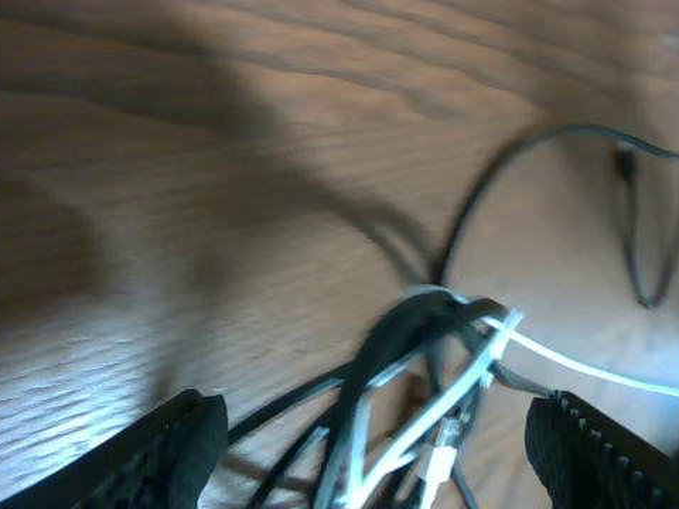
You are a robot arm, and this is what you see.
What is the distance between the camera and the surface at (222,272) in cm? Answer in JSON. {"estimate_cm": 14.1}
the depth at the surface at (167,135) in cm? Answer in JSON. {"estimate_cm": 12.9}
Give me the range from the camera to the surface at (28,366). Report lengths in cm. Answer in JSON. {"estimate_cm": 11.4}
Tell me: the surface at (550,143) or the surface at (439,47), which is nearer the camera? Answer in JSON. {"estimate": "surface at (439,47)"}
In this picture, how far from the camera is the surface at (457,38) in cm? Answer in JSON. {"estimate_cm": 19.8}
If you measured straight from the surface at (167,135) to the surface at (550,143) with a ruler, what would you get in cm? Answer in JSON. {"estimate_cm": 21.2}
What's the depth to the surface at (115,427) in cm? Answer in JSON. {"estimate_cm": 12.6}
